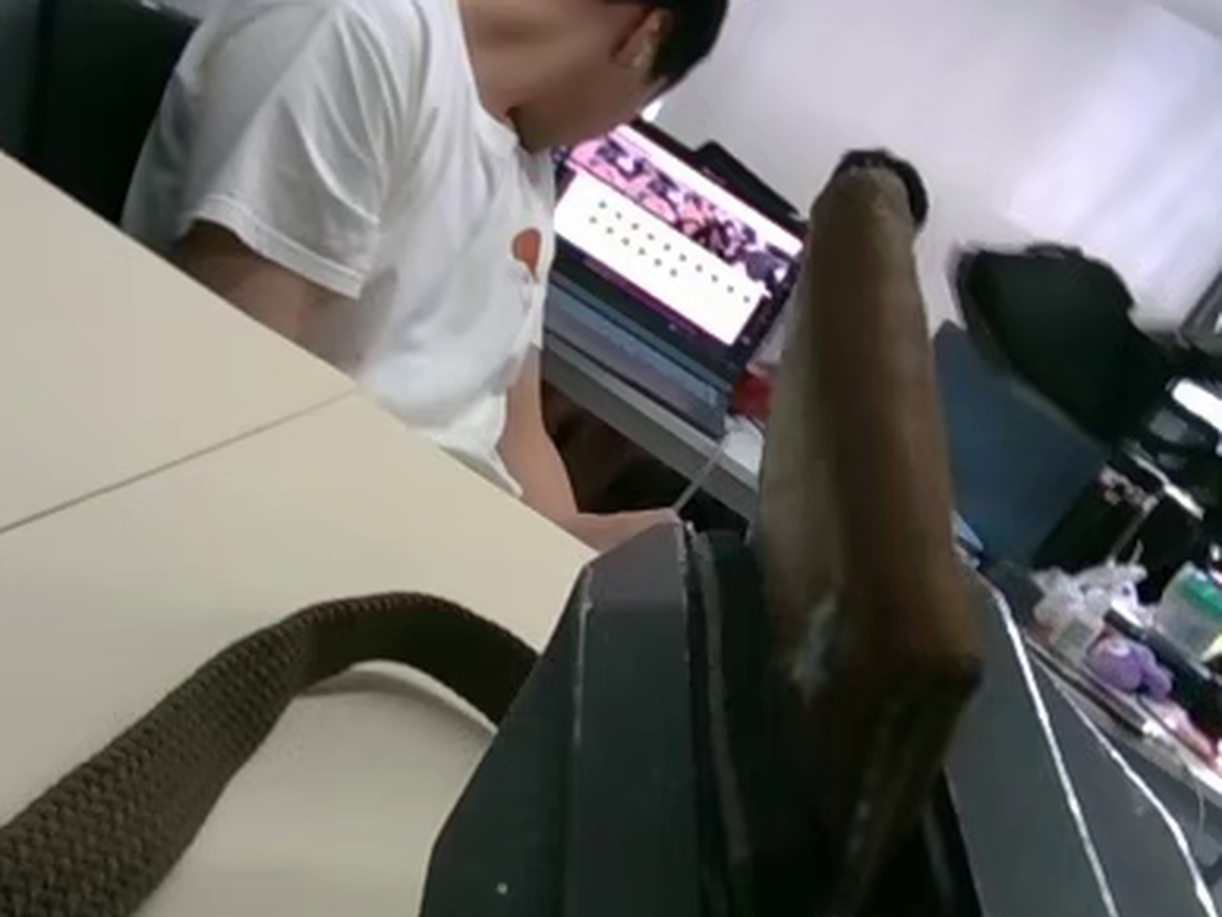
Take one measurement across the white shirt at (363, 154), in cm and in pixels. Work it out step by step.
Real size: about 36.2 cm
Edges: (196, 38), (542, 279)
Size in pixels = sqrt((542 - 196)^2 + (279 - 38)^2) = 422 px
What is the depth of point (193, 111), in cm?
87.6
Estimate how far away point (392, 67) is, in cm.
90.3
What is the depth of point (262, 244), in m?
0.860
